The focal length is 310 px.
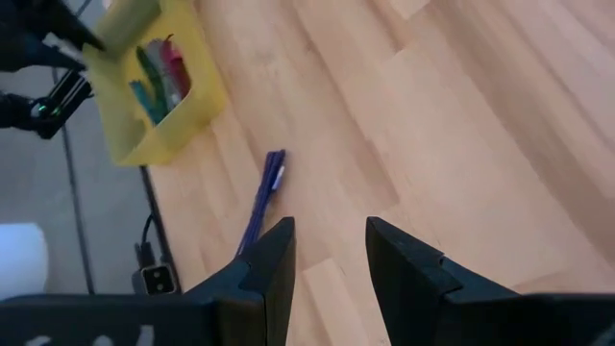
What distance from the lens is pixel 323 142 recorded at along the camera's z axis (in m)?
0.360

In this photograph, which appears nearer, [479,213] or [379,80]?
[479,213]

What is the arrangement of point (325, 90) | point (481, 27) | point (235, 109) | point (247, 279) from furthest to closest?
point (235, 109) → point (325, 90) → point (481, 27) → point (247, 279)

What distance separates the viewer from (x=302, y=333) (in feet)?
1.152

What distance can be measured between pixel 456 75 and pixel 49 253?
291.4 centimetres

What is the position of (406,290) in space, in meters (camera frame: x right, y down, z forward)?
(0.024, 0.027, 0.074)

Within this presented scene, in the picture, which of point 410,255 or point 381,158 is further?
point 381,158

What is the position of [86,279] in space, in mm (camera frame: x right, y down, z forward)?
(-1417, 674, 2007)

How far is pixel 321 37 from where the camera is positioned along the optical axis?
373 mm

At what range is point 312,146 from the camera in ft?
1.200

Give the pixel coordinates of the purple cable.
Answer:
(264, 196)

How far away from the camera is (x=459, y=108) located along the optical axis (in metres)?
0.294

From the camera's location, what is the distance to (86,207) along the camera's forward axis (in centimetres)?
209.6

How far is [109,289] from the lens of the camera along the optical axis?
1880mm

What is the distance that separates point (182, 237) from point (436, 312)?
0.453 m

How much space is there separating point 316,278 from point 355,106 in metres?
0.197

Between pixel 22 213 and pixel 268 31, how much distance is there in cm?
318.6

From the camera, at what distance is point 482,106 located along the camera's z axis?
0.285m
